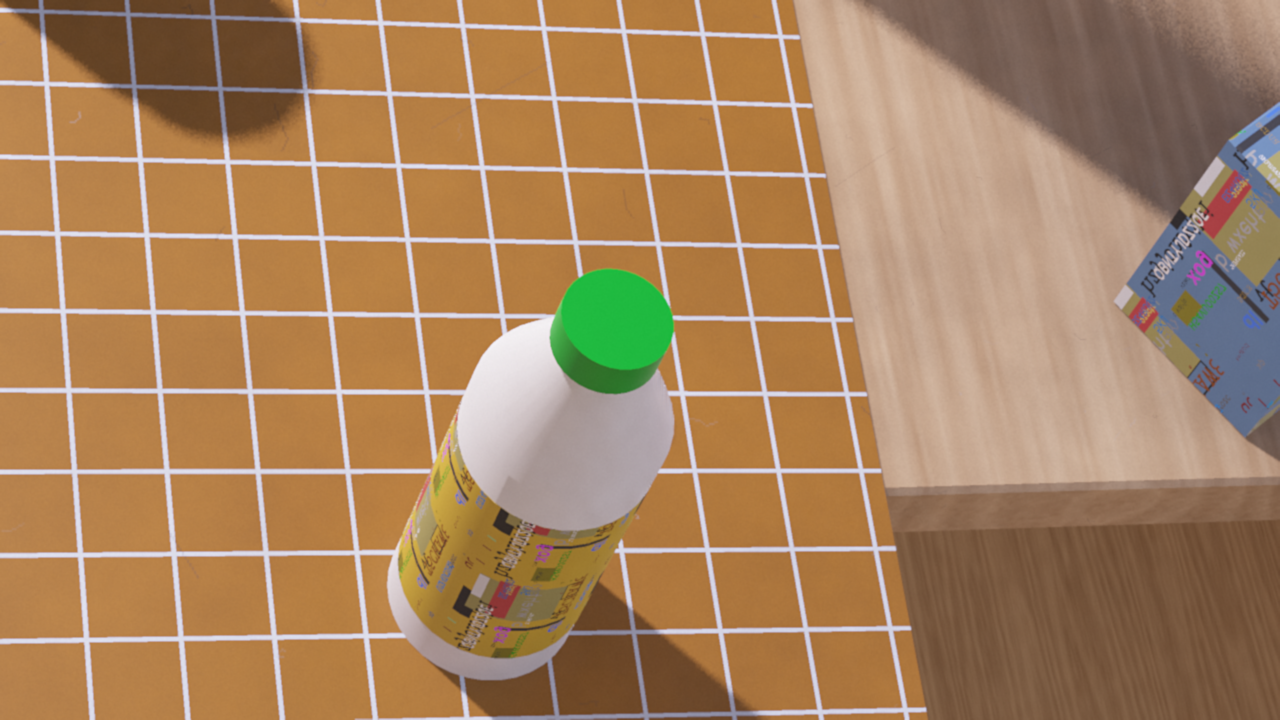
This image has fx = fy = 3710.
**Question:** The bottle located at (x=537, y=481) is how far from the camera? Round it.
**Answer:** 97 centimeters

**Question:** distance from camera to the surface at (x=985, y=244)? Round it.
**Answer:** 120 centimeters

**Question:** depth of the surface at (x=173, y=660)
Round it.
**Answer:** 105 centimeters

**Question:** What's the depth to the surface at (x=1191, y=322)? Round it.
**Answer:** 117 centimeters

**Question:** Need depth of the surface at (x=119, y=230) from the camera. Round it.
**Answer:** 111 centimeters

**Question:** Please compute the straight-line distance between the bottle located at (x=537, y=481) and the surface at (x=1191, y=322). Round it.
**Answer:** 29 centimeters

